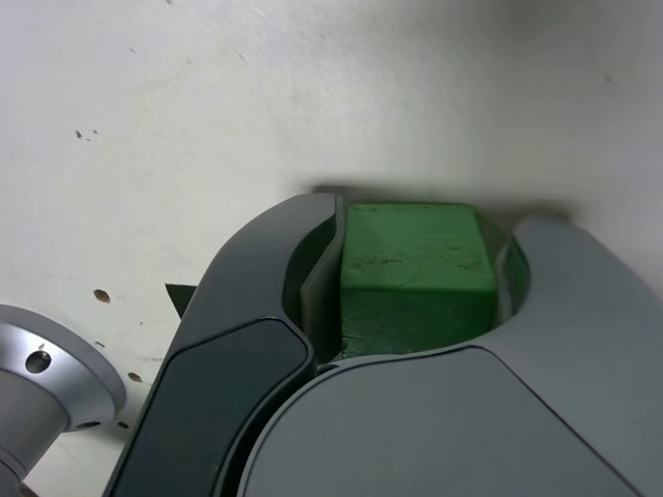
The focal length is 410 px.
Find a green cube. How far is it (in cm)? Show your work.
Location: (416, 275)
Endpoints: (340, 280), (495, 280)
Size in the image = 495 - 340 = 155 px
Real size: about 3.7 cm
Distance = focal length * real size / size in the image = 410 * 3.7 / 155 = 9.8 cm
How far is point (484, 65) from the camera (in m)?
0.100
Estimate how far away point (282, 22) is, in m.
0.105
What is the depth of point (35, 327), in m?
0.215
